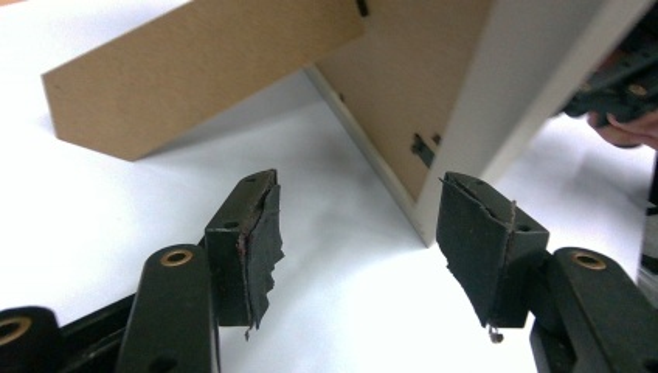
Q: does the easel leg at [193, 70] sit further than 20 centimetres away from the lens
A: Nope.
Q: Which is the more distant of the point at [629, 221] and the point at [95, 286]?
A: The point at [629, 221].
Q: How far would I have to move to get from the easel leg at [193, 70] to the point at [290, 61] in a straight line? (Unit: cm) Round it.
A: Approximately 5 centimetres.
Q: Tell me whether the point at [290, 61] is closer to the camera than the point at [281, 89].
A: Yep.
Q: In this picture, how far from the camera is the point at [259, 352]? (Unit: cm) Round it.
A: Approximately 17 centimetres.
